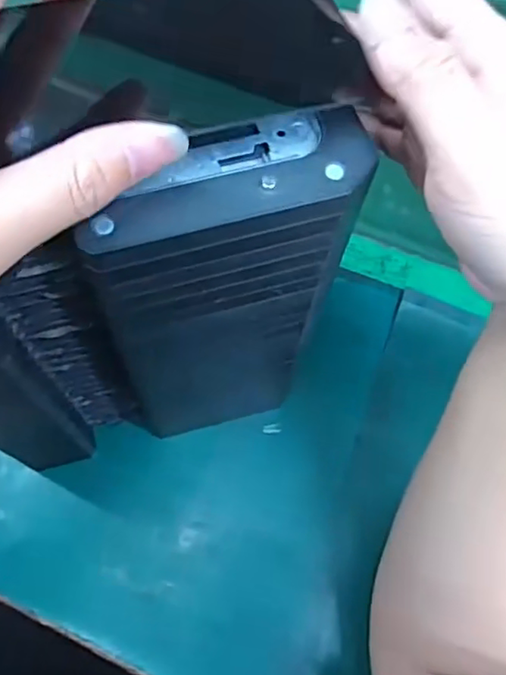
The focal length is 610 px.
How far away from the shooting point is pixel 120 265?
0.192 metres

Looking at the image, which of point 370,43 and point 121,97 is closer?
point 370,43

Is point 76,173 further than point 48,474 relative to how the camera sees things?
No

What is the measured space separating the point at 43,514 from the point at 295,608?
0.576 feet

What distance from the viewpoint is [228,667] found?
0.405 m

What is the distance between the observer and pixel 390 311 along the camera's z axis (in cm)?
47.9

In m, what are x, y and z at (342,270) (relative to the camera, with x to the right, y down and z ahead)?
(0.071, -0.055, 0.485)

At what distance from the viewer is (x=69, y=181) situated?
6.05 inches

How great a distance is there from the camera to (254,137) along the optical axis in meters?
0.205

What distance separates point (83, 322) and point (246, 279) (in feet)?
0.280

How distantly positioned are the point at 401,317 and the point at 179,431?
19.0cm

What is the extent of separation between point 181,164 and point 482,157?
0.094 meters

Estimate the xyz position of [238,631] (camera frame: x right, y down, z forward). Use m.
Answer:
(-0.010, 0.185, 0.411)

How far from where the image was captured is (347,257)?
0.488m

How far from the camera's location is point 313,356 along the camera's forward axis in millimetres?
463

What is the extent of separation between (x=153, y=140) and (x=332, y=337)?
32.3 cm

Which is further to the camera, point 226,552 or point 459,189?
point 226,552

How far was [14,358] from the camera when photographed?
24.8 cm

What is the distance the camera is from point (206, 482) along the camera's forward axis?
436 mm

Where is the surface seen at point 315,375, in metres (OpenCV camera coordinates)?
(0.046, 0.027, 0.459)

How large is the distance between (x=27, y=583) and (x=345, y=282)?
309 mm

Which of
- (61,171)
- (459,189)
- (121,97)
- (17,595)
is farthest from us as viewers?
(17,595)

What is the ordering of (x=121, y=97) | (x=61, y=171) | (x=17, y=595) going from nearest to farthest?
(x=61, y=171) → (x=121, y=97) → (x=17, y=595)
